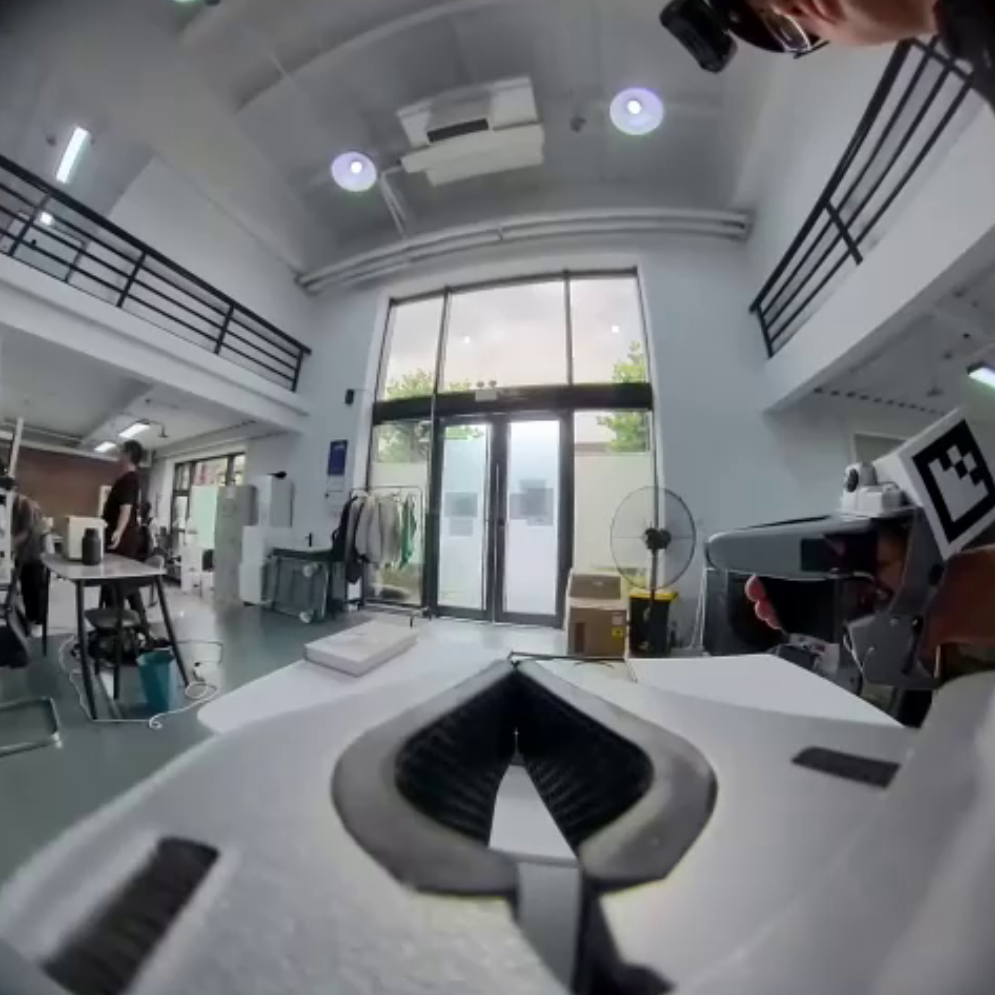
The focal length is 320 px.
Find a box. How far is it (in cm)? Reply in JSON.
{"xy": [598, 608], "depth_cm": 256.7}
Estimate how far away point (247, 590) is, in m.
3.488
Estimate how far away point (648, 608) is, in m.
2.670
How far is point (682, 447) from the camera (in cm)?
307.4
